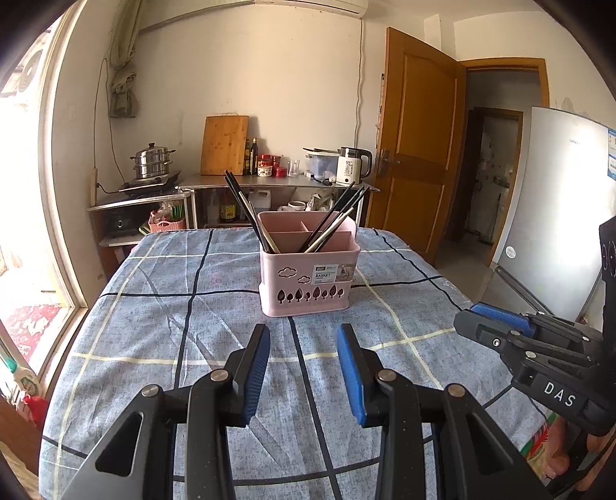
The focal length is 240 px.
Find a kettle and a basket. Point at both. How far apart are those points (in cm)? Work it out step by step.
Kettle: pixel (349, 160), depth ≈ 126.7 cm
Basket: pixel (298, 284), depth ≈ 35.4 cm
Gap across the image ≈ 71.2 cm
Depth gap = 126.7 − 35.4 = 91.3 cm
Straight-line distance = √(gap across the image² + depth gap²) = √(71.2² + 91.3²) = 115.8 cm
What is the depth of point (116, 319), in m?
0.302
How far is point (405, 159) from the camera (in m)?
1.406
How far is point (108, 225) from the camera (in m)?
1.160
